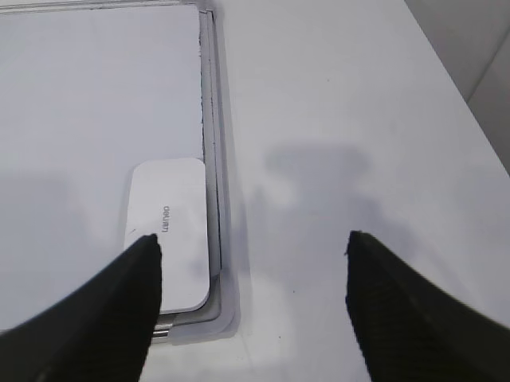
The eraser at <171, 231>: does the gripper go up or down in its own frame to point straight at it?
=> down
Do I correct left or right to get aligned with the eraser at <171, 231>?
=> left
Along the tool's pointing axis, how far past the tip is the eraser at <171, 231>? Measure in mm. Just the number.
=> 144
